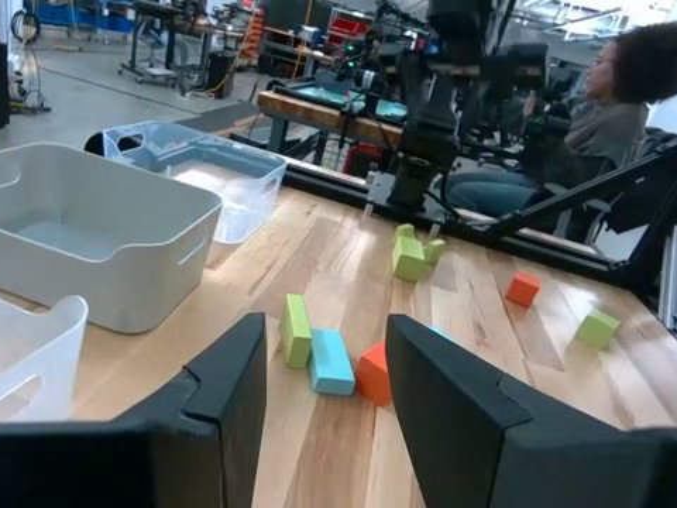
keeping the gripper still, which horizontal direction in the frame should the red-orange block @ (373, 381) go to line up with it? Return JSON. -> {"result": "left"}
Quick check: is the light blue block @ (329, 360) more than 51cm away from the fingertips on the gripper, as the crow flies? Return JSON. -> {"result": false}
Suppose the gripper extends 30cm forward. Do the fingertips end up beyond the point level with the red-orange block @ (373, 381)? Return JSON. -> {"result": true}
